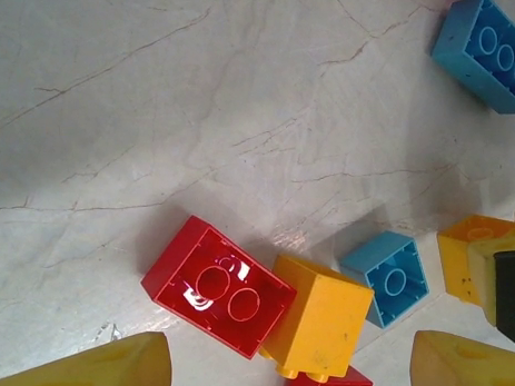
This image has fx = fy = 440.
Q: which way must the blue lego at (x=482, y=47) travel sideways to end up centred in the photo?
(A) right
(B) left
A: B
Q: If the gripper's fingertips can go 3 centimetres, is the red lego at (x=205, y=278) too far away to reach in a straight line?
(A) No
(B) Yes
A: B
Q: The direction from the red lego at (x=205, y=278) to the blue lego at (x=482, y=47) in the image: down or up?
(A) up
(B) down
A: A
